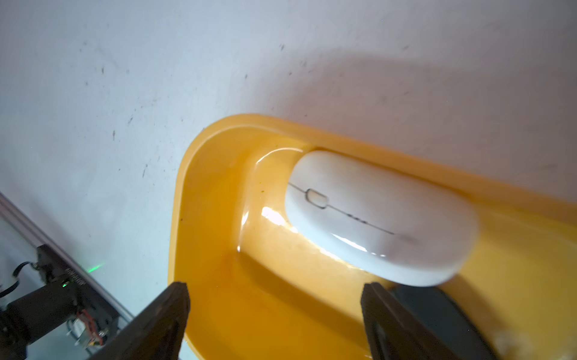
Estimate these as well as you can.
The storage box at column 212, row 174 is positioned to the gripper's left.
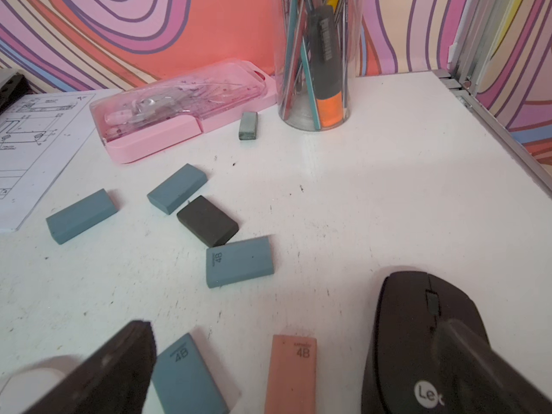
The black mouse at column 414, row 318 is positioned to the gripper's right.
